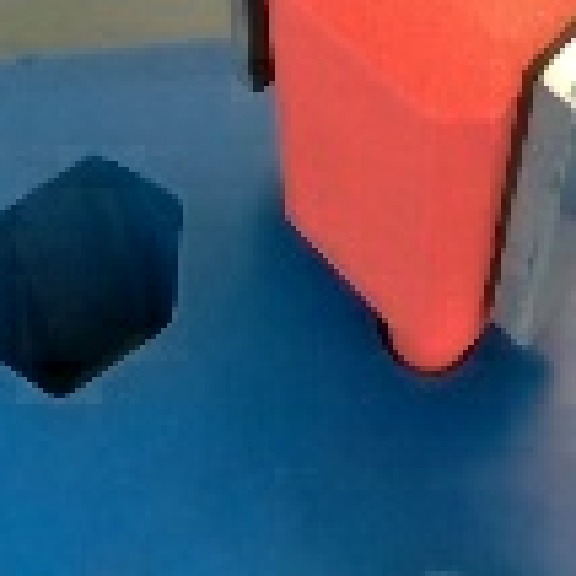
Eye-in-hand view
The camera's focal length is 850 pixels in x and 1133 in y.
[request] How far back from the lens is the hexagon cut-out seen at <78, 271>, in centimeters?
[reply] Around 19.3 centimeters.
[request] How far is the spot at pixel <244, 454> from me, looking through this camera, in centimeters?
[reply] Estimated at 14.6 centimeters.
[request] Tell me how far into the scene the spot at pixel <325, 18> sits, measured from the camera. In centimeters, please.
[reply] Somewhere near 12.2 centimeters.
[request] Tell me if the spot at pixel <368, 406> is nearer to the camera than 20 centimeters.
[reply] Yes
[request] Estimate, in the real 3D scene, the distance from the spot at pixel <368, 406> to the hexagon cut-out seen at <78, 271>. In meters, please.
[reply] It's about 0.079 meters.
